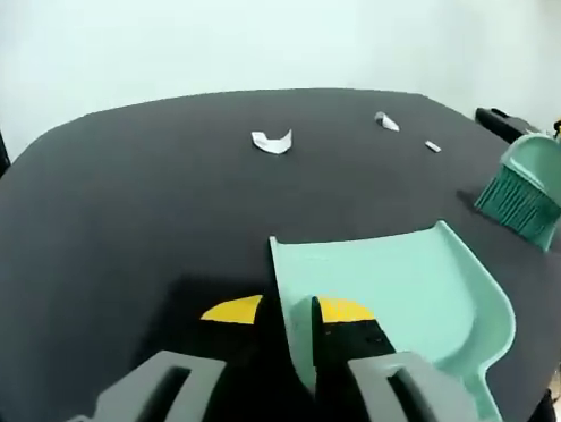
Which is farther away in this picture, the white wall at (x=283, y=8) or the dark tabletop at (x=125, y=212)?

The white wall.

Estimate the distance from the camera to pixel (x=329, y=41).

485 millimeters.

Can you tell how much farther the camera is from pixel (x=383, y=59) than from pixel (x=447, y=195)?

332 millimeters.

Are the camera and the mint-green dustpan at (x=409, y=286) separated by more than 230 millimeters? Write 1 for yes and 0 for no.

0

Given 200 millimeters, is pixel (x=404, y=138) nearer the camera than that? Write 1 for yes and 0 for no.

0

